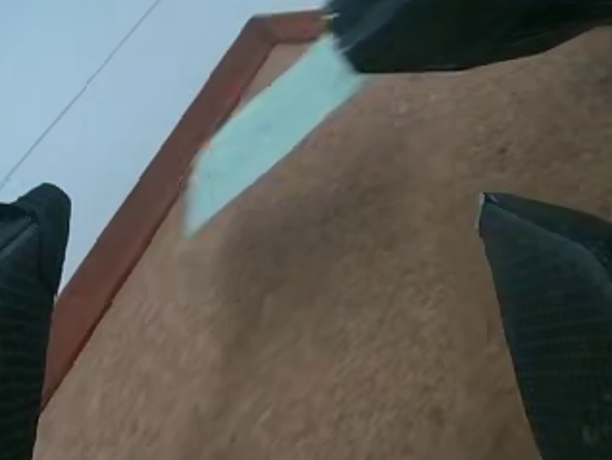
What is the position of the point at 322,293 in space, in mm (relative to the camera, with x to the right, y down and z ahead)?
(3, 15, 191)

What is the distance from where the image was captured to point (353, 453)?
0.525 ft

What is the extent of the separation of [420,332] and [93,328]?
0.291ft

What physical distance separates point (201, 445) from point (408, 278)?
0.202 ft

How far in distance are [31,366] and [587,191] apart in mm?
143

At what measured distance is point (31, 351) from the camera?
0.288 ft

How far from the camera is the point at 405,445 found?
0.16m

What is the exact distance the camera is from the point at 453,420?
0.16 m

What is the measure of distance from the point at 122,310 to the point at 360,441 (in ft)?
0.26

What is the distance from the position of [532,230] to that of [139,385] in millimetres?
121

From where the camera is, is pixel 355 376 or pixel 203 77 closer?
pixel 355 376

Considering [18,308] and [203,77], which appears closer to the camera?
[18,308]

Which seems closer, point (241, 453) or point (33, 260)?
point (33, 260)

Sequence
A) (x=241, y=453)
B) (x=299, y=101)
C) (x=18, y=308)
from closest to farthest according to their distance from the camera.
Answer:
(x=18, y=308) → (x=299, y=101) → (x=241, y=453)

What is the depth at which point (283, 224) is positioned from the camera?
0.21 m

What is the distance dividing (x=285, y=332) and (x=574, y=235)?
0.11m

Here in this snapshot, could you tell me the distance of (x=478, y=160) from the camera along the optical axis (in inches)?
8.15

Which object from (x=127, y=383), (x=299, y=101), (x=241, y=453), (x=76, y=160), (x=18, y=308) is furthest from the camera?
(x=76, y=160)

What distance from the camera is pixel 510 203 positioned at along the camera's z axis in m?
0.11

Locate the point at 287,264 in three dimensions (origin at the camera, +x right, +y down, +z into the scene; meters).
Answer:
(-0.005, 0.009, 0.202)

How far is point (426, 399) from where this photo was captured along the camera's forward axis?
0.16 metres

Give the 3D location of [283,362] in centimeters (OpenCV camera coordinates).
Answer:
(-0.6, 3.1, 18.1)

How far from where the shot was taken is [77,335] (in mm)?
205
